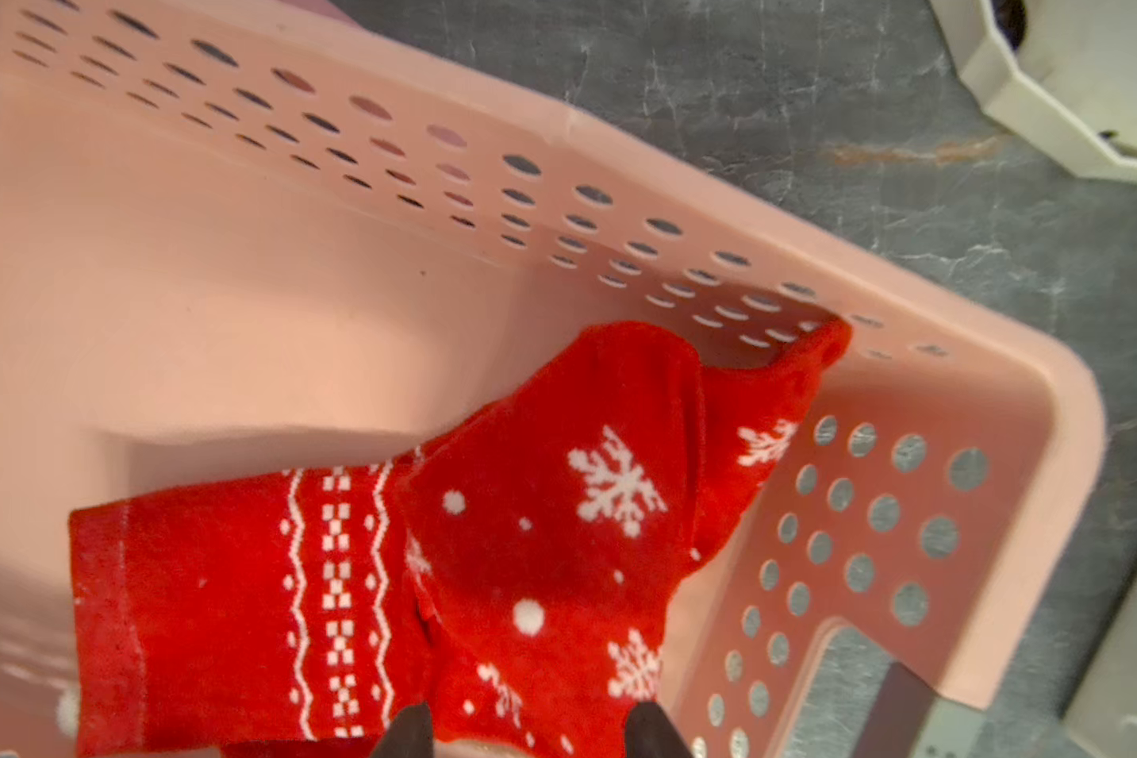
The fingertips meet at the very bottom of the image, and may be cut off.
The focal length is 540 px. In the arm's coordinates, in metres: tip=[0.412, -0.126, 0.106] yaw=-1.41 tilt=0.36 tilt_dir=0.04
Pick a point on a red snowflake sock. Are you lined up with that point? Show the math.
Red snowflake sock: pixel (492, 557)
Going straight down, the gripper lands at: (512, 647)
Error right in the image ~ -0.004 m
Error up in the image ~ 0.019 m
Image right, in the arm's axes = (cos(yaw), sin(yaw)) = (cos(-1.41), sin(-1.41)) = (0.160, -0.987)
Image up, in the arm's axes = (-sin(yaw), cos(yaw)) = (0.987, 0.160)
Move = error right * image right + error up * image up = -0.004 * (0.160, -0.987) + 0.019 * (0.987, 0.160) = (0.018, 0.007) m
Goal = tip + move = (0.412, -0.126) + (0.018, 0.007) = (0.430, -0.119) m
Distance to move = sqrt(0.018**2 + 0.007**2) = 0.019 m
Lined up (within 0.02 m)? 0.019 < 0.02, so yes
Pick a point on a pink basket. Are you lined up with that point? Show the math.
Pink basket: pixel (1035, 492)
Going straight down, the gripper lands at: (512, 647)
Error right in the image ~ 0.097 m
Error up in the image ~ 0.039 m
Image right, in the arm's axes = (cos(yaw), sin(yaw)) = (cos(-1.41), sin(-1.41)) = (0.160, -0.987)
Image up, in the arm's axes = (-sin(yaw), cos(yaw)) = (0.987, 0.160)
Move = error right * image right + error up * image up = 0.097 * (0.160, -0.987) + 0.039 * (0.987, 0.160) = (0.054, -0.089) m
Goal = tip + move = (0.412, -0.126) + (0.054, -0.089) = (0.466, -0.215) m
Distance to move = sqrt(0.054**2 + (-0.089)**2) = 0.104 m
Lined up (within 0.02 m)? 0.104 >= 0.02, so no
